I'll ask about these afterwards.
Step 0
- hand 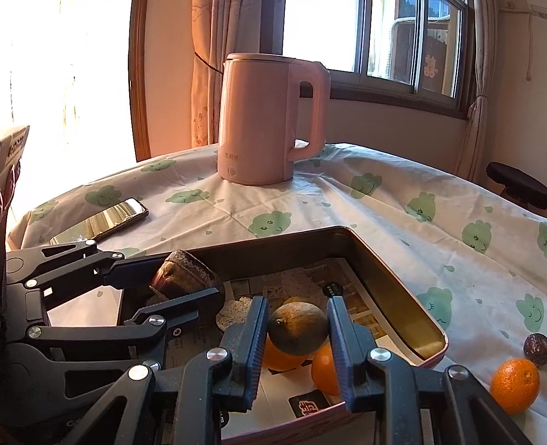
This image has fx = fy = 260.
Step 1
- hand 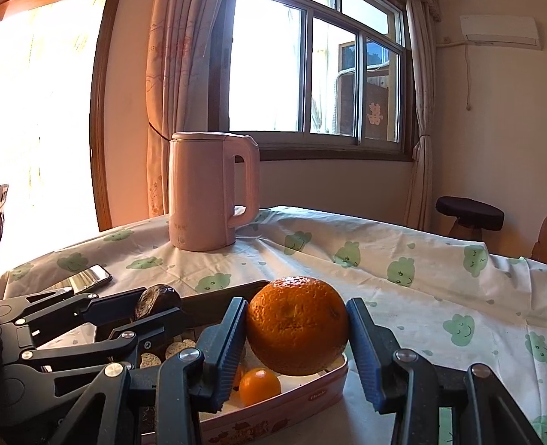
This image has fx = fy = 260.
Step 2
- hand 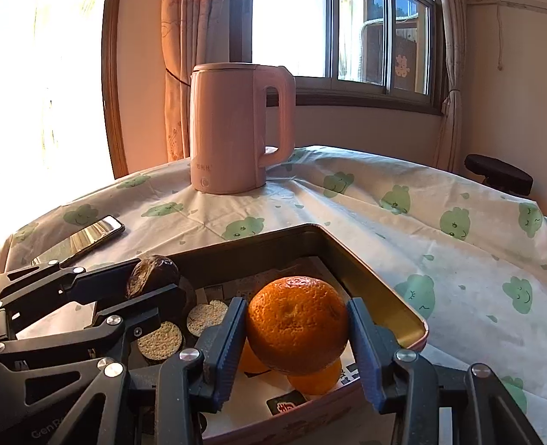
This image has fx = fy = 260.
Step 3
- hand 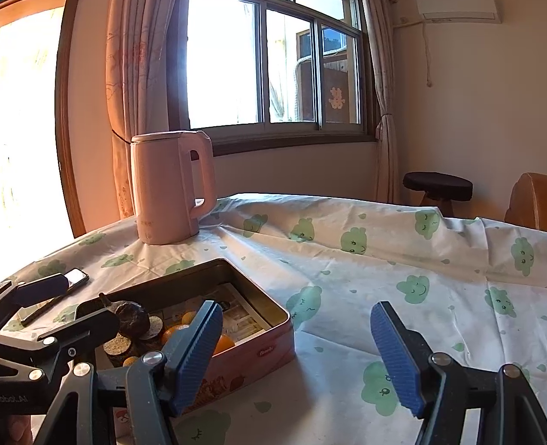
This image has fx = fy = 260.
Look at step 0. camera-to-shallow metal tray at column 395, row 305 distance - 18.3 centimeters
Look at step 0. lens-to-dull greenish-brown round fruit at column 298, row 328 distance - 10.4 centimeters
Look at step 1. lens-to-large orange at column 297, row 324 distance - 9.5 centimeters
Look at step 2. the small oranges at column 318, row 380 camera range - 12.9 centimeters
